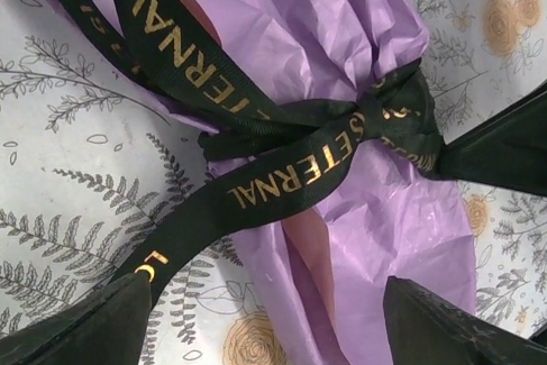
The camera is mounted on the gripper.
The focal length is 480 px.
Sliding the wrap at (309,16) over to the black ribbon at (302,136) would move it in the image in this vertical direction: down.
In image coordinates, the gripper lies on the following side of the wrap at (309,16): left.
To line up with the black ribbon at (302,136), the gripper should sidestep right.
